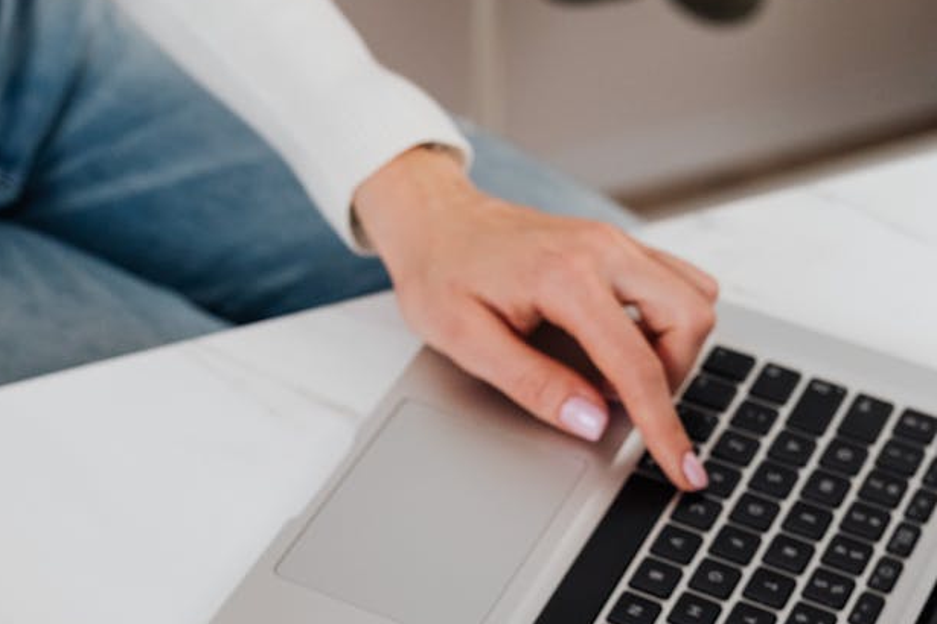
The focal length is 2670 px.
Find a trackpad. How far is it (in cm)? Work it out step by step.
Pixel: (436, 518)
Opposite edges: (305, 586), (566, 446)
Size in pixels = sqrt((566 - 305)^2 + (586 - 446)^2) = 296 px
Actual size: about 11.4 cm
Depth = focal length * actual size / size in pixels = 2670 * 11.4 / 296 = 102.8 cm
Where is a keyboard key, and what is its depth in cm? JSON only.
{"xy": [602, 562], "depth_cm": 100.2}
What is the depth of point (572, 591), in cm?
98.9
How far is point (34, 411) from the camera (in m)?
1.086
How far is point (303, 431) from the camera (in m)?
1.081
